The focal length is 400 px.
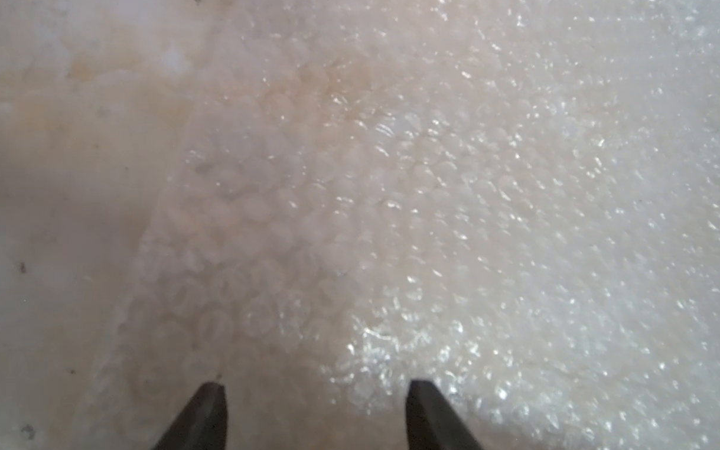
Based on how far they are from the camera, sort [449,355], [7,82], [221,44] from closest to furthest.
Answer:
[7,82]
[221,44]
[449,355]

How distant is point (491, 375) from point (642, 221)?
105 millimetres

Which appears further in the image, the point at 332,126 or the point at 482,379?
the point at 482,379

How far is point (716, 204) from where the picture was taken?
0.757ft

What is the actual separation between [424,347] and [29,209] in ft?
0.415

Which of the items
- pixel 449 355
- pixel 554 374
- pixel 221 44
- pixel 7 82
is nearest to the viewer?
pixel 7 82

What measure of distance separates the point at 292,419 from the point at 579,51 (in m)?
0.187

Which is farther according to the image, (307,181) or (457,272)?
(457,272)

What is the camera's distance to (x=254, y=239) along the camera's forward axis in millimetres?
120

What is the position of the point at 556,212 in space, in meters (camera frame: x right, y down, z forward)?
(0.079, -0.006, 0.175)

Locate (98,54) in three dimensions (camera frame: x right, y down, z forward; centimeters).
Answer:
(-7.4, -4.5, 9.9)

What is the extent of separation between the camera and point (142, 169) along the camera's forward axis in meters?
0.105

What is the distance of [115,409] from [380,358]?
79 millimetres

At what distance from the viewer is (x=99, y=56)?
0.327ft

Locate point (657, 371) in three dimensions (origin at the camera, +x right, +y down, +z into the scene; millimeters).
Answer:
(128, 58, 200)

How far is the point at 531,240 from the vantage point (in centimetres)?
16.8

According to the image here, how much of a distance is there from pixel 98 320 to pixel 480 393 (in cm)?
12.9

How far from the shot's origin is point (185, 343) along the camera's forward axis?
0.111 meters

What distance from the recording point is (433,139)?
0.487 ft

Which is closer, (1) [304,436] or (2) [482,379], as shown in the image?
(1) [304,436]

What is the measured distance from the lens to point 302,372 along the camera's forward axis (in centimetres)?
12.7

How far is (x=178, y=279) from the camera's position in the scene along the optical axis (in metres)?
0.110

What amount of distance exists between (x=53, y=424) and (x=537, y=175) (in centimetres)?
17.9
